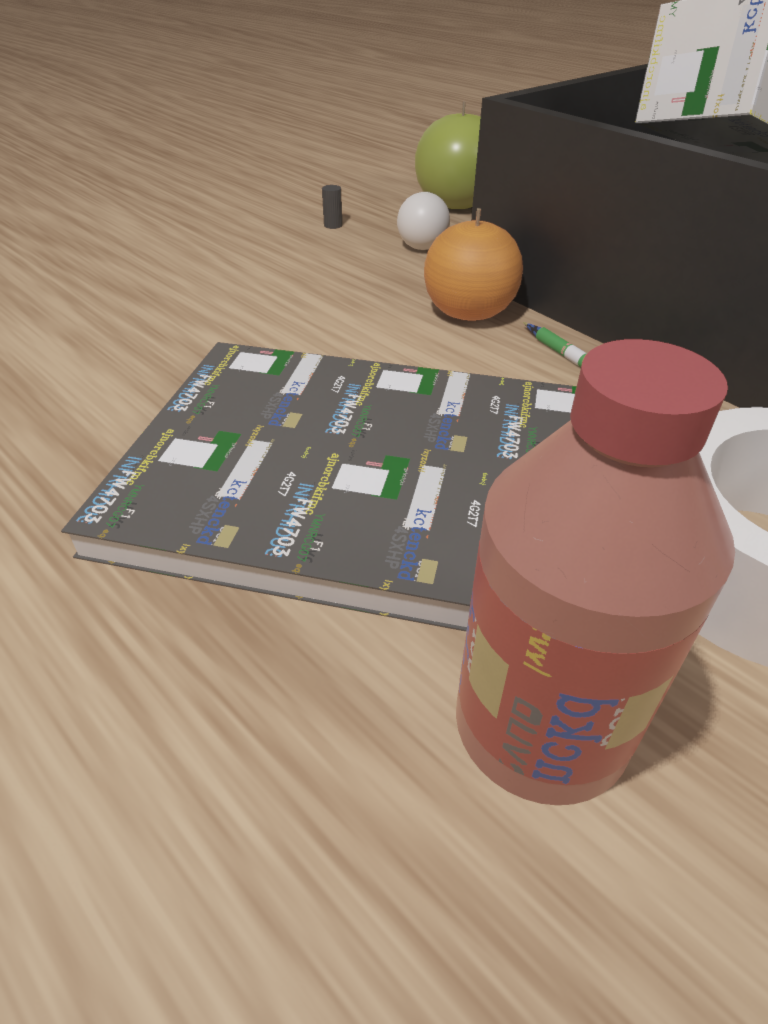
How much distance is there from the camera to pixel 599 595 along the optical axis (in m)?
0.15

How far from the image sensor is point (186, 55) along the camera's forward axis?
3.847 ft

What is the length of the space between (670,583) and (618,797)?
0.11 meters

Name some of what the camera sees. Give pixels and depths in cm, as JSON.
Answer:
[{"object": "cap", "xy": [332, 206], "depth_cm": 57.1}, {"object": "ball", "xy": [422, 219], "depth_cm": 51.9}]

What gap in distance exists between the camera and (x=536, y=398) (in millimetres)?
361

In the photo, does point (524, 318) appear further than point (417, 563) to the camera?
Yes

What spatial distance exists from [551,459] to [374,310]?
1.125ft

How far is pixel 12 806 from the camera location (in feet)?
0.71

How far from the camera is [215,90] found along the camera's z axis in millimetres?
974

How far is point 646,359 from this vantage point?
14.8 cm

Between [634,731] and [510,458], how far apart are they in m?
0.16

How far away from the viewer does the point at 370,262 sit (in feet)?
1.75

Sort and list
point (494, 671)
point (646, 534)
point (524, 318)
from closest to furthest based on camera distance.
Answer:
point (646, 534) < point (494, 671) < point (524, 318)

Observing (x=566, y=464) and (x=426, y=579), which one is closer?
(x=566, y=464)

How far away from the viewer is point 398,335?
1.464ft

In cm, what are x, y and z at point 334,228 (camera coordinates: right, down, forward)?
(-4.3, -24.8, 58.4)

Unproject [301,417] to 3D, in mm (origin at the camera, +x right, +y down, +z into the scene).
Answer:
(-43, -49, 348)

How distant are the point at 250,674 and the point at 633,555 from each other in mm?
159
